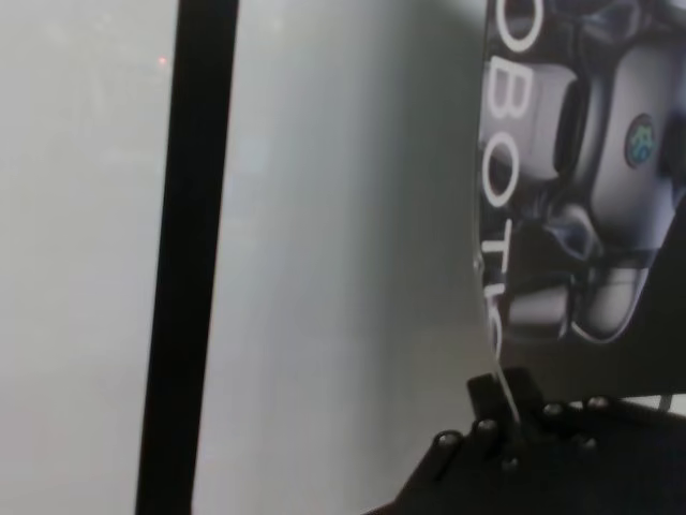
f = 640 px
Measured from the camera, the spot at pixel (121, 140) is 16 centimetres away.
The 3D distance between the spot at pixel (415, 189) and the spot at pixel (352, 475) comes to 10 centimetres.
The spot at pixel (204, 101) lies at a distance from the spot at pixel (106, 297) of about 6 centimetres.
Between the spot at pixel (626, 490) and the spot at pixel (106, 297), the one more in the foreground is the spot at pixel (626, 490).
